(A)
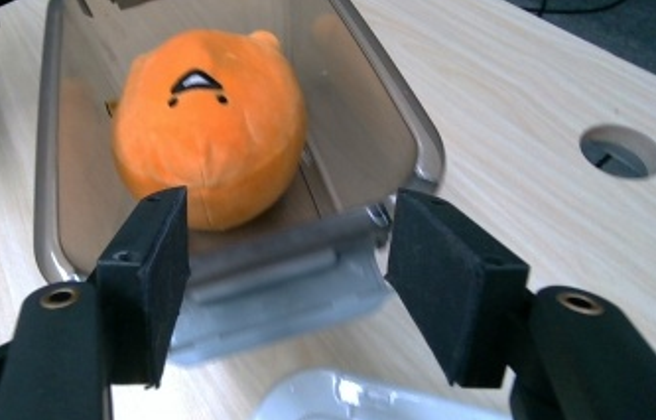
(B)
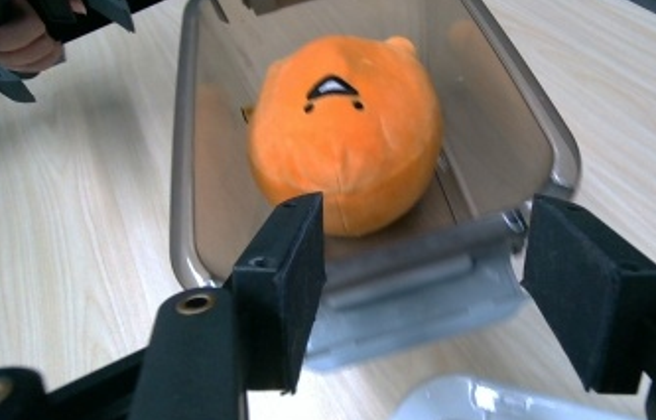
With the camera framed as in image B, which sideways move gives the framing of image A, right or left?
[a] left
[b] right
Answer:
[b]
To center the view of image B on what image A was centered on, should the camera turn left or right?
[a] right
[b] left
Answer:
[a]
